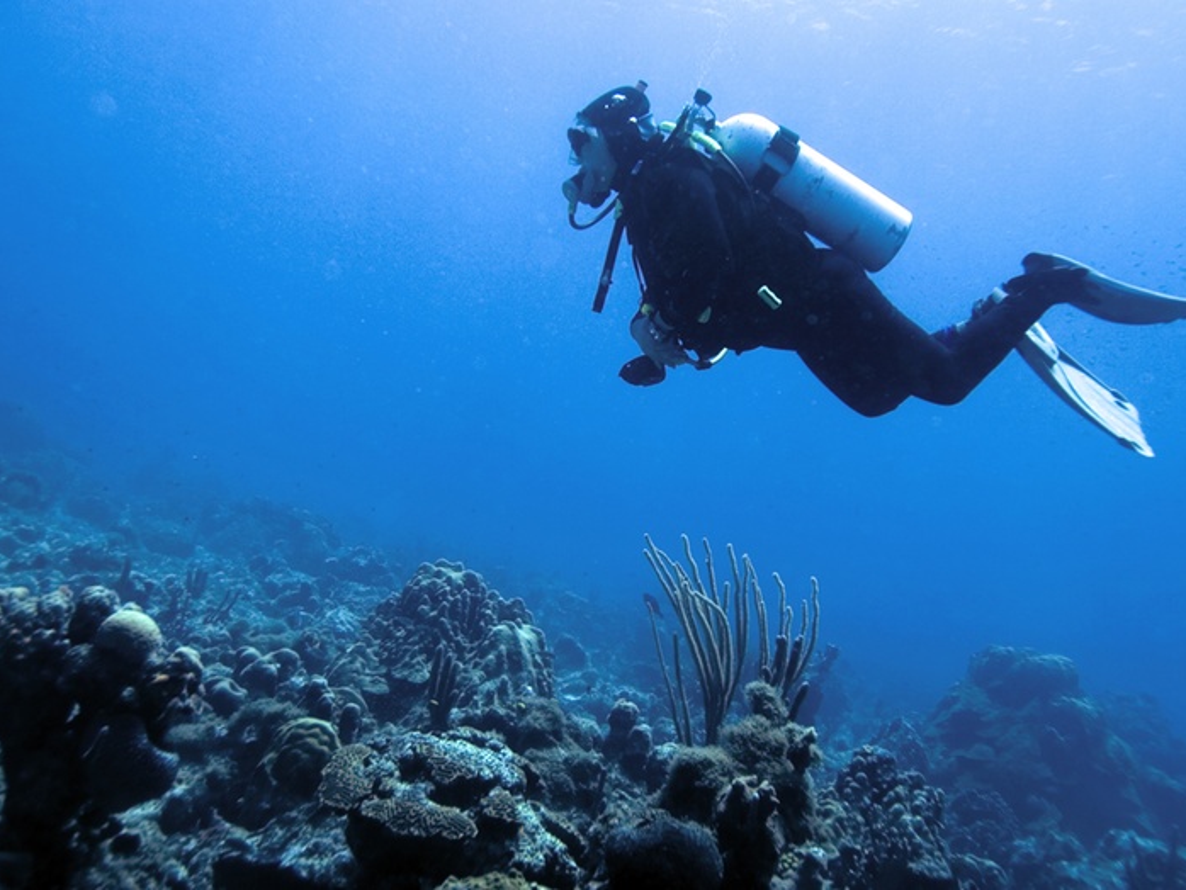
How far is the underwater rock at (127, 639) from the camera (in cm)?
315.2
